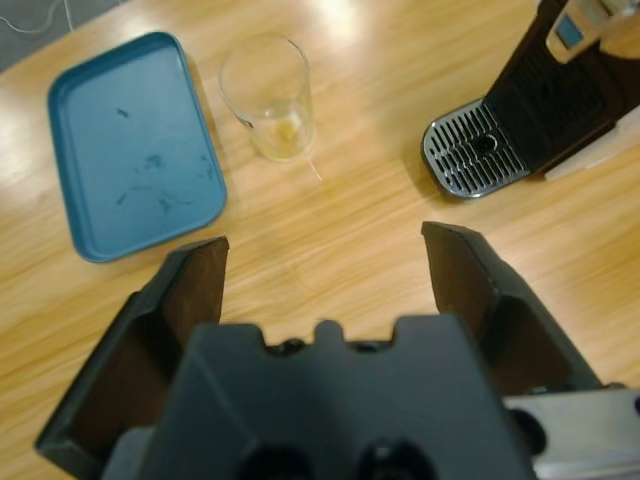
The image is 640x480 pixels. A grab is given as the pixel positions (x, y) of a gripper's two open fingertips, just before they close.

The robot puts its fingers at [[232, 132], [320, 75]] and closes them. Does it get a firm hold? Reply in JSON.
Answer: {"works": true}

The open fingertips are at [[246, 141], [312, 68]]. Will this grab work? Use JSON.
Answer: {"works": true}

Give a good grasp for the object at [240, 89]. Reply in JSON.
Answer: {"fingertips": [[223, 116], [319, 75]]}

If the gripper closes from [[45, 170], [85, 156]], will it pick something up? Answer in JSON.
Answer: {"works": true}

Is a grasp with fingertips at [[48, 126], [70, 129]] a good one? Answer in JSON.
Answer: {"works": true}

